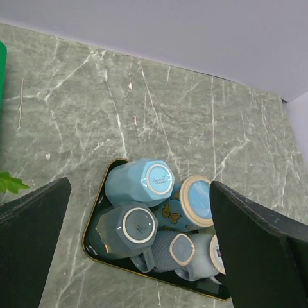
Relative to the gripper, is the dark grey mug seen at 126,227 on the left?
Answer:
Yep.
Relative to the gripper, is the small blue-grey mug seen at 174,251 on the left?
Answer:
Nope.
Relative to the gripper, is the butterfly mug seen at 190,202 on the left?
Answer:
Nope.
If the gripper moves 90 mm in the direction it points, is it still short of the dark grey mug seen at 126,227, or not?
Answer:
Nope.
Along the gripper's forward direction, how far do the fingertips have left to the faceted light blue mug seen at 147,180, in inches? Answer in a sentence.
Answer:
Moving straight along its axis, the tool tip reaches the level of the faceted light blue mug seen at 147,180 after 4.8 in.
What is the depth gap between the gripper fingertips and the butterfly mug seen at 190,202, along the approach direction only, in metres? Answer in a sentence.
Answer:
Along the gripper's pointing direction, the butterfly mug seen at 190,202 lies ahead of the fingertips by 0.110 m.
